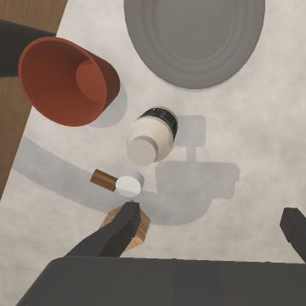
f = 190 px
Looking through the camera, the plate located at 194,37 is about 246 millimetres away.
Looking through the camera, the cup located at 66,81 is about 291 millimetres away.
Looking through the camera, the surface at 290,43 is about 222 millimetres away.
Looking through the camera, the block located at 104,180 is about 358 millimetres away.
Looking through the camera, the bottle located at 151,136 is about 213 millimetres away.
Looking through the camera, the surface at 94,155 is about 356 millimetres away.
